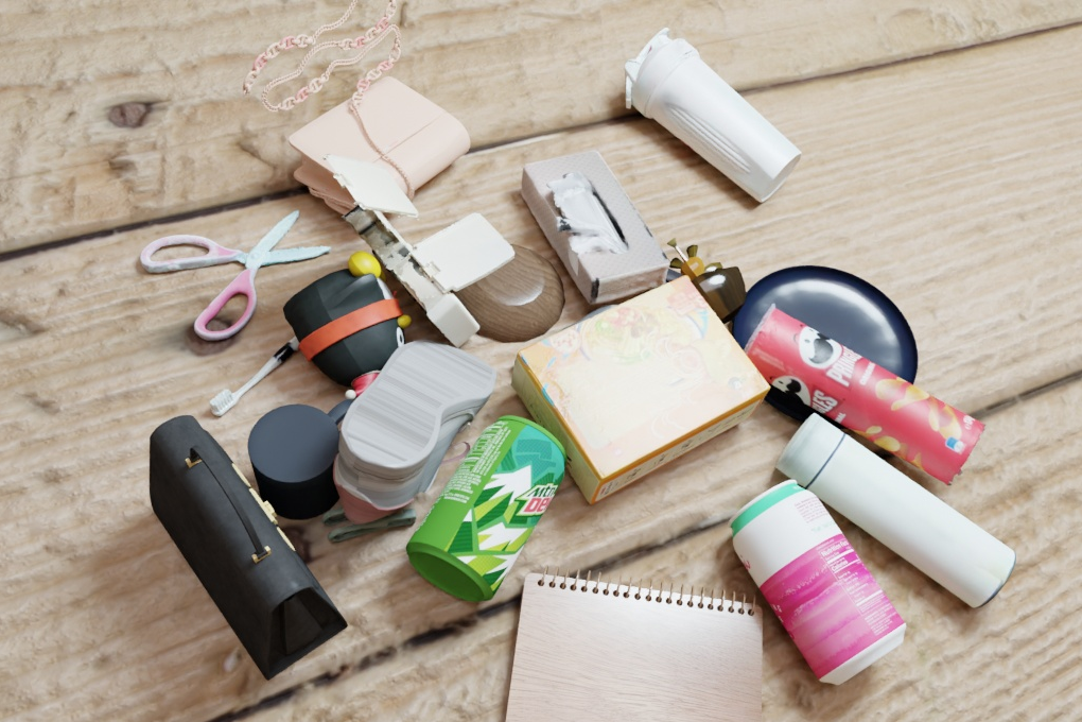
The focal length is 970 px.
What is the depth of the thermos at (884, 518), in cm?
92.2
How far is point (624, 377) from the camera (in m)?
0.88
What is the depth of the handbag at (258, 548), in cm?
71.8
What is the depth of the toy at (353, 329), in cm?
88.1
